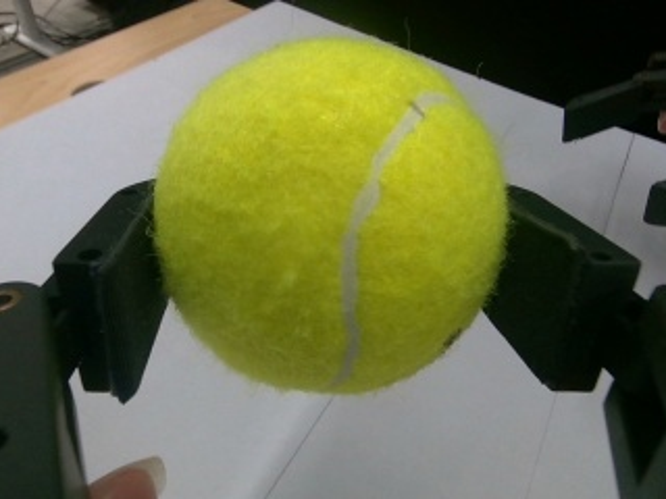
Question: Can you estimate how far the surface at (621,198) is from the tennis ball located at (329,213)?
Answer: 0.380m

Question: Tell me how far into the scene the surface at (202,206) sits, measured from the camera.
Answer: 0.059m

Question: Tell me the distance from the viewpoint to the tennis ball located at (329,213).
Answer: 0.056m

